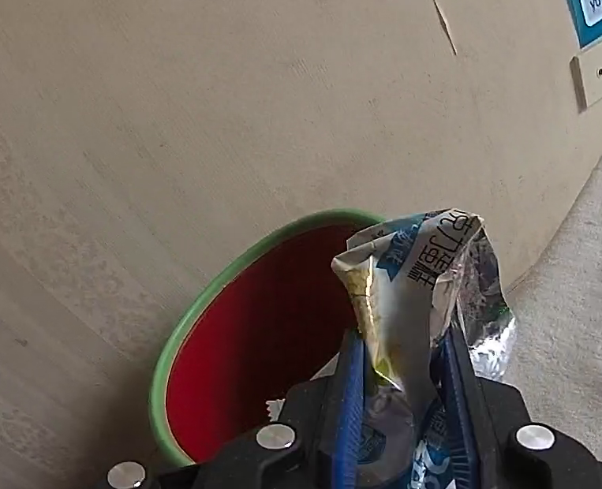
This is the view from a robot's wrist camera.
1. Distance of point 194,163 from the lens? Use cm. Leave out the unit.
47.6
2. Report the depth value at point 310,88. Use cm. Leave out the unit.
47.6
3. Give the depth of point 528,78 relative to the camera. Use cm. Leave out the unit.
54.8
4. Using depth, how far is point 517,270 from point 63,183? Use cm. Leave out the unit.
64.9
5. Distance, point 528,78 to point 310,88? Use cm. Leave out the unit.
29.4
